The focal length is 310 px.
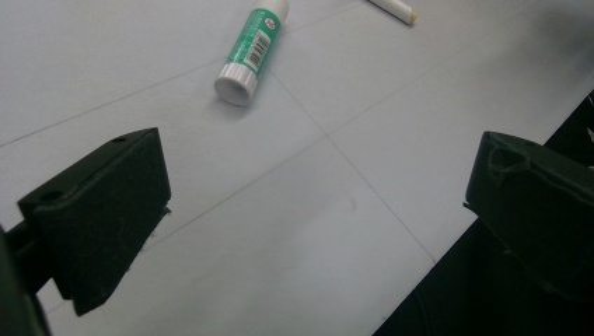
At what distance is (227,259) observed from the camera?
163 mm

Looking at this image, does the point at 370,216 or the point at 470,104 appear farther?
the point at 470,104

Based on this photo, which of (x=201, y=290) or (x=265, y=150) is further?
(x=265, y=150)

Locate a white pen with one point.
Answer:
(397,7)

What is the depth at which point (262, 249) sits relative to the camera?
0.556 feet

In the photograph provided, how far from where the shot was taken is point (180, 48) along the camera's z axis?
0.218m

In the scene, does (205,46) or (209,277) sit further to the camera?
(205,46)

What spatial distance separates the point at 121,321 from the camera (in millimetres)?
141

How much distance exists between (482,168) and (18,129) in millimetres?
225

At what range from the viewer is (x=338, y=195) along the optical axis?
7.64 inches

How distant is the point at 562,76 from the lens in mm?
305

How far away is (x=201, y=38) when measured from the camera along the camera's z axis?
0.741 feet

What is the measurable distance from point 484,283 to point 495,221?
14.2 centimetres

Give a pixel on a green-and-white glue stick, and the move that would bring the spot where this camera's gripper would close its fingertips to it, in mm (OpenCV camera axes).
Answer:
(252, 48), offset (-34, -74, 92)

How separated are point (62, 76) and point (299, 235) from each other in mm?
178

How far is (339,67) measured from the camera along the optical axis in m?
0.242

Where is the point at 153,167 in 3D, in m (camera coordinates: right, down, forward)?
(-0.038, 0.000, 0.081)

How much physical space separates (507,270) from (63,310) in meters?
0.248

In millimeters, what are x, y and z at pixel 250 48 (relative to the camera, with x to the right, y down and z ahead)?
(-31, -79, 199)
